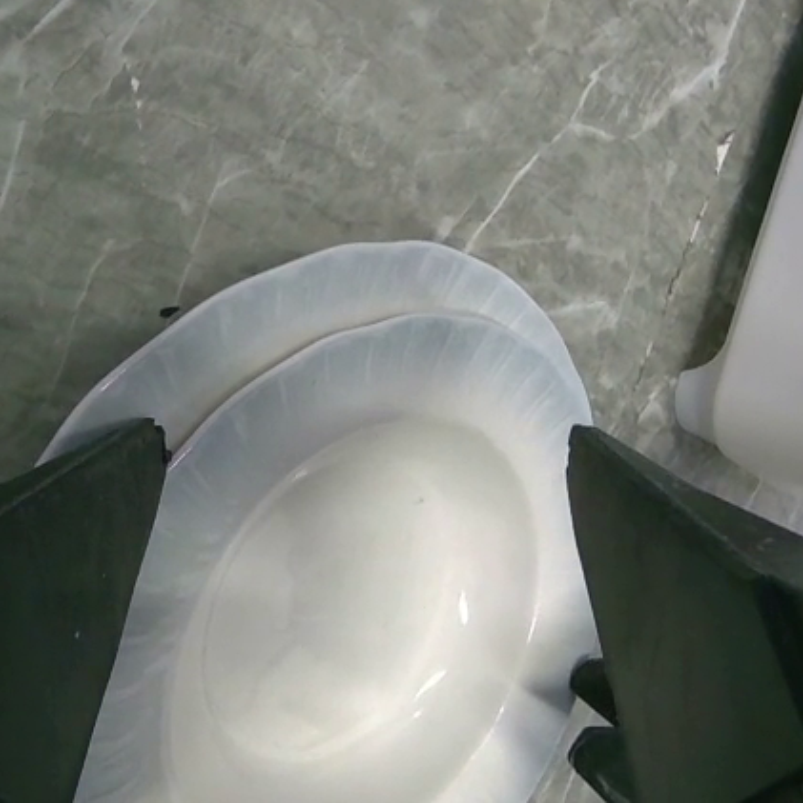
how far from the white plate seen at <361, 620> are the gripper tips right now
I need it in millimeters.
105
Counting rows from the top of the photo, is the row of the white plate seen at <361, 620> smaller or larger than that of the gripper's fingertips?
larger
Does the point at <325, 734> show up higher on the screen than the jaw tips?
no
